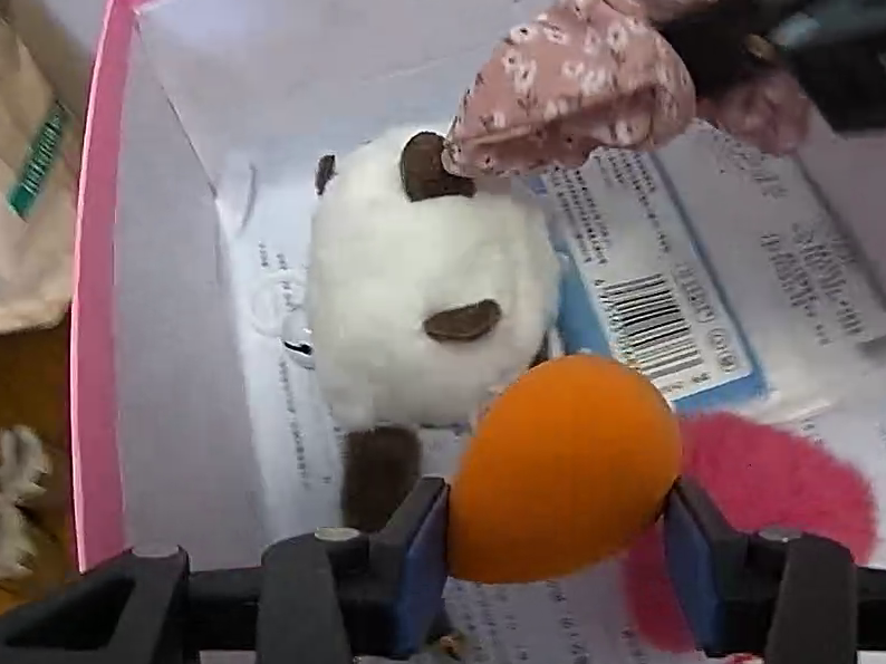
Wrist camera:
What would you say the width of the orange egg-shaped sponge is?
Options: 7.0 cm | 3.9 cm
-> 3.9 cm
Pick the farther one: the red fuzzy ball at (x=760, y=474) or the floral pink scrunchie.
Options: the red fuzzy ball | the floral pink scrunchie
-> the red fuzzy ball
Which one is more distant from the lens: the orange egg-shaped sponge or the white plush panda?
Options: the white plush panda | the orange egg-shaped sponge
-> the white plush panda
